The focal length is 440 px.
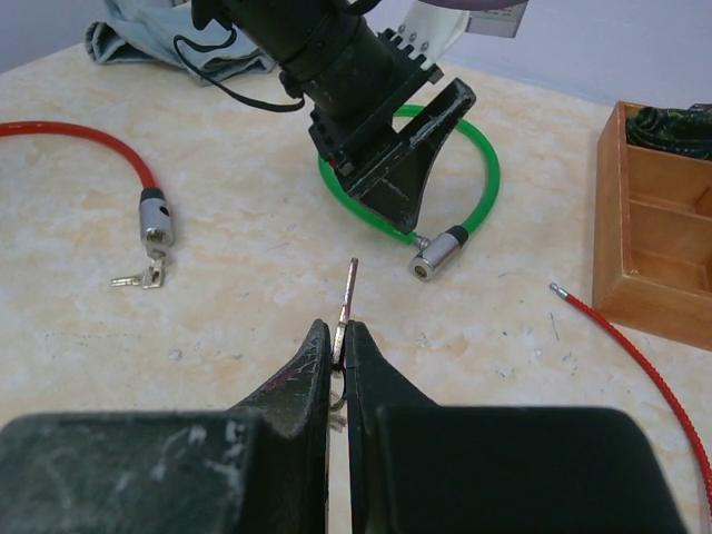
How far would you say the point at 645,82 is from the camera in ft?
1.675

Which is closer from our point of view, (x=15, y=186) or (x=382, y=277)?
(x=382, y=277)

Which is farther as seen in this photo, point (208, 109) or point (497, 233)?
point (208, 109)

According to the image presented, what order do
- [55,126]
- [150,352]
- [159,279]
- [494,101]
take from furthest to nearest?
[494,101] → [55,126] → [159,279] → [150,352]

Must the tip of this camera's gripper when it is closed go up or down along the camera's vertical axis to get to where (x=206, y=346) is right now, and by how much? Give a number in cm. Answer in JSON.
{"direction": "down", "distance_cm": 3.3}

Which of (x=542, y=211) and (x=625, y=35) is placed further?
(x=625, y=35)

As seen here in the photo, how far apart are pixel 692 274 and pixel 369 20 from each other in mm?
547

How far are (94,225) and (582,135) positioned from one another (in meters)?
0.517

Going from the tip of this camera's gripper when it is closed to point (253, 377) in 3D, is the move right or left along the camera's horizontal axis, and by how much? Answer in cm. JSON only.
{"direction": "left", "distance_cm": 6.5}

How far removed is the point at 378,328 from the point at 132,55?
1.765ft

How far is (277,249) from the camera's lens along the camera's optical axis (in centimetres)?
36.8

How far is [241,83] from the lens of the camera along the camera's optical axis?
0.559 meters

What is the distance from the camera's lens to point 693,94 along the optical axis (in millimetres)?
493

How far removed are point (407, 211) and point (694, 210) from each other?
0.288 meters

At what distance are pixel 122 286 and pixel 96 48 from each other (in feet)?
1.377

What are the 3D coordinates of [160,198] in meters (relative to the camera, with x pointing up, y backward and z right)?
(0.063, -0.378, -0.170)

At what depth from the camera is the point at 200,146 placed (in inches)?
18.36

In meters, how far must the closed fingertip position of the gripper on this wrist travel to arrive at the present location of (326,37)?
0.174

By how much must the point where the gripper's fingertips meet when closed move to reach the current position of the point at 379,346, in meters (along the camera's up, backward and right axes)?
(-0.033, -0.159, 0.021)

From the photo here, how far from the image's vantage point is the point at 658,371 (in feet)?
0.977

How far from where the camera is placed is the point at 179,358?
299 mm

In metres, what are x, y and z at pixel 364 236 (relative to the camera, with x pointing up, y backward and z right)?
(0.030, -0.380, 0.007)

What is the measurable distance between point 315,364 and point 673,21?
0.580 meters

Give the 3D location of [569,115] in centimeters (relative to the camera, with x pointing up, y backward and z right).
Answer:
(18.9, -52.4, 25.9)

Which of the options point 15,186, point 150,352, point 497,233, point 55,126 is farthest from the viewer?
point 55,126

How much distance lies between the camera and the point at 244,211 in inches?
15.66

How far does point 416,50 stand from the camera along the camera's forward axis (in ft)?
0.899
